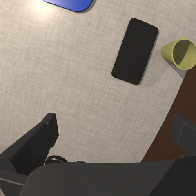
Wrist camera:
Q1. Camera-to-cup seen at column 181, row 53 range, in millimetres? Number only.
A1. 325

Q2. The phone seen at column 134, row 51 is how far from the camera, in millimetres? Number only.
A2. 347

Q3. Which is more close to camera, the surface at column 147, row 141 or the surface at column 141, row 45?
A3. surface at column 141, row 45

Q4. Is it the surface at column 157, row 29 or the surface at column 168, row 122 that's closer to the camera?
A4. surface at column 157, row 29

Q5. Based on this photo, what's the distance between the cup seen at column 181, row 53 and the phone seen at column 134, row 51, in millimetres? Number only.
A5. 121

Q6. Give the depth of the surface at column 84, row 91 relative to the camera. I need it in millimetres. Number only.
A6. 395

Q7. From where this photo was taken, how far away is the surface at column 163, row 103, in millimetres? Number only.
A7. 394

